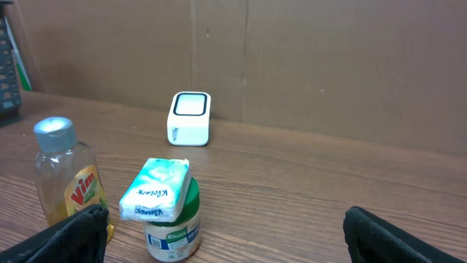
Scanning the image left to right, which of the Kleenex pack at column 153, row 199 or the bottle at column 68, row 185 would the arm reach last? the Kleenex pack
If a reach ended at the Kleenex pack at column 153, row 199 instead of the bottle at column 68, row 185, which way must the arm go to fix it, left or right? left
